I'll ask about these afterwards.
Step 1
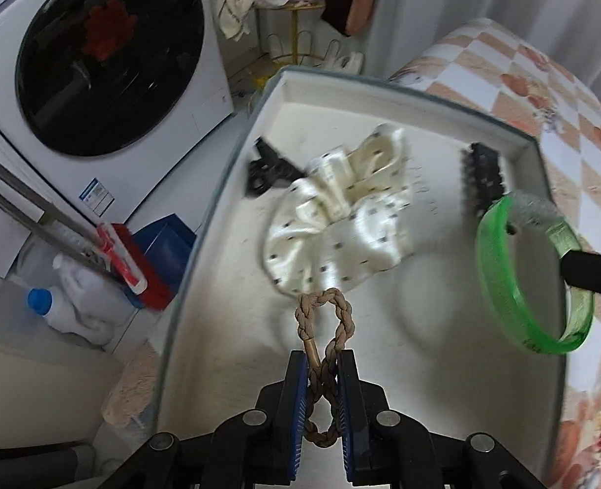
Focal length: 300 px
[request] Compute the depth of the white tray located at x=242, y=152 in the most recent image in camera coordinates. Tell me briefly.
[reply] Roughly 6.8 in.
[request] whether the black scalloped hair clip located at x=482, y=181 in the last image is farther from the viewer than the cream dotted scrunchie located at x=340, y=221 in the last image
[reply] yes
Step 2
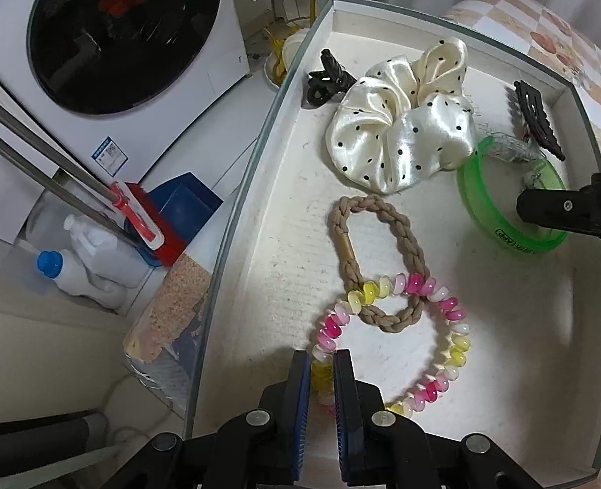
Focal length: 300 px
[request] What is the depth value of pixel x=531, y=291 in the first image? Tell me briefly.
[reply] Approximately 6.3 in.
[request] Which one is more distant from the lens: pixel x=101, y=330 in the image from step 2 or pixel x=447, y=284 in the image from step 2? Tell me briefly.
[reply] Farther: pixel x=101, y=330 in the image from step 2
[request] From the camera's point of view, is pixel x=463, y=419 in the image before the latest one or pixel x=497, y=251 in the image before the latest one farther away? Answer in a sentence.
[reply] Pixel x=463, y=419 in the image before the latest one, it's more distant.
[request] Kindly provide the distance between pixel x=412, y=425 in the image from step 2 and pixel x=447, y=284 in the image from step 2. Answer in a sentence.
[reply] My estimate is 3.4 in.
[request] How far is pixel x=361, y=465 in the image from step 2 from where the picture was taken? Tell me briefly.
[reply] 2.2 in, roughly.
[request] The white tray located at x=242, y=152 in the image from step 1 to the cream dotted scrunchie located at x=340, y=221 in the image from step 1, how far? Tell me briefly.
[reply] Estimated: 2.9 in.
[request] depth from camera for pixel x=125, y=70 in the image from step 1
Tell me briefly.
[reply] About 20.8 in from the camera.
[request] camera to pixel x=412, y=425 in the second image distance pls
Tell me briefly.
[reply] 2.5 in, roughly.
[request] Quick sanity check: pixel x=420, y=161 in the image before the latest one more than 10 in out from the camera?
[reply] no
